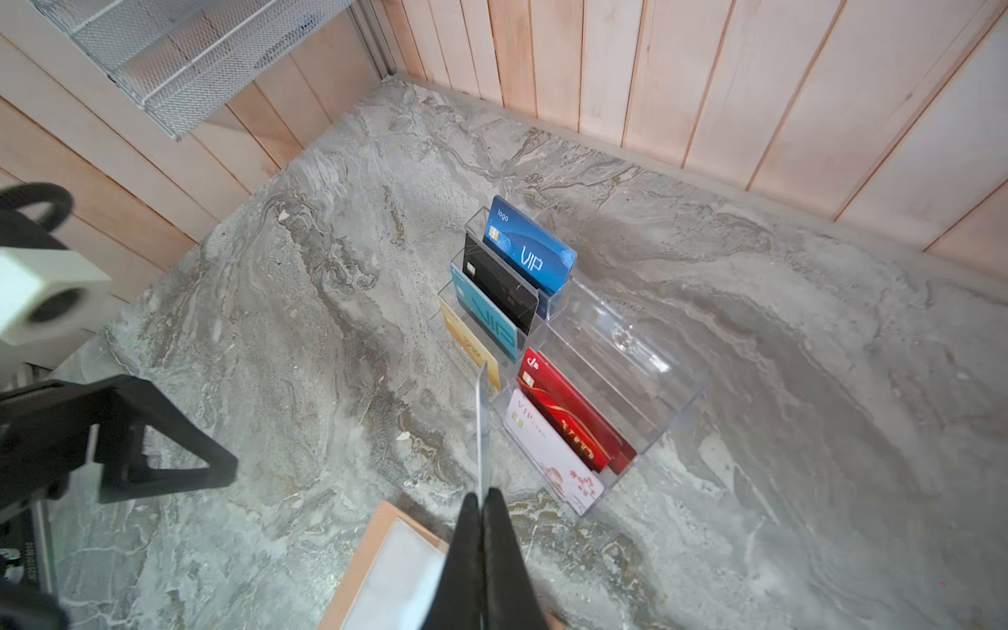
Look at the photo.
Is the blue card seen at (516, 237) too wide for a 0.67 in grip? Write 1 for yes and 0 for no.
1
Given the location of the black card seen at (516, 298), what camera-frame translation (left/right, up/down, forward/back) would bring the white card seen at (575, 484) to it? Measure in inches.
Left: 1.5 in, up: 4.8 in, forward: 0.9 in
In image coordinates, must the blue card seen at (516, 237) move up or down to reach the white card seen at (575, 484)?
Down
